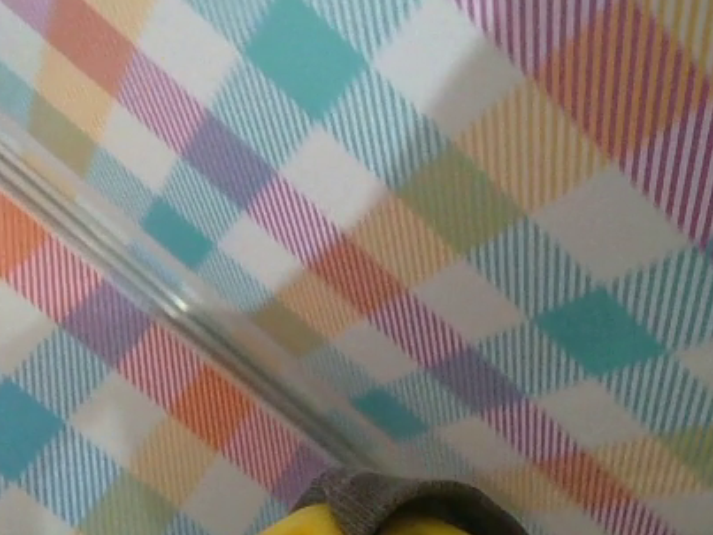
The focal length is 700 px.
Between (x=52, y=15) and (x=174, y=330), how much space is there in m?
0.426

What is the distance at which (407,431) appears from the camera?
0.894 meters

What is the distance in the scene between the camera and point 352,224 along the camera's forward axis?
0.671m

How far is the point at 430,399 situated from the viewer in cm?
81.6

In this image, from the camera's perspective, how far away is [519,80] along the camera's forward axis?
1.592ft

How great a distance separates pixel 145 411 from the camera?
0.877m

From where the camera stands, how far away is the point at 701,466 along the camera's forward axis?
664 millimetres

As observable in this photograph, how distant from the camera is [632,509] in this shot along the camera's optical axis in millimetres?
768

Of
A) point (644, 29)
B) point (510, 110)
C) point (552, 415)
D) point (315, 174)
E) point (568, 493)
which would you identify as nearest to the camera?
point (644, 29)

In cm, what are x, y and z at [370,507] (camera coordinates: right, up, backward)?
(0.2, -2.9, -8.3)

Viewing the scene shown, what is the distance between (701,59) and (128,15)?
466mm

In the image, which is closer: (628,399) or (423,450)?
(628,399)

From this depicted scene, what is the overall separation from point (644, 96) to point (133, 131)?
509 millimetres

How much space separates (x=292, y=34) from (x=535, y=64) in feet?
0.635

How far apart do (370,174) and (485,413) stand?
325mm

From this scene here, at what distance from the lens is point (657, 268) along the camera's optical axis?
53.6 centimetres

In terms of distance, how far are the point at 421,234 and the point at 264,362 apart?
0.398 m

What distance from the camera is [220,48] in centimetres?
59.6

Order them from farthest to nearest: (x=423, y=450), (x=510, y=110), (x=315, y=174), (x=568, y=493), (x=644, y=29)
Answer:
(x=423, y=450), (x=568, y=493), (x=315, y=174), (x=510, y=110), (x=644, y=29)

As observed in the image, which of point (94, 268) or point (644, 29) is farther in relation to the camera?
point (94, 268)

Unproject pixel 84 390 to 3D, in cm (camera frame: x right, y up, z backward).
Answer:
(-33.5, -15.1, -84.6)

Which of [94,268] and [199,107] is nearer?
[199,107]

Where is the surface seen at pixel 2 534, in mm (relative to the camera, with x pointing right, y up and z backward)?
(-387, -291, -743)
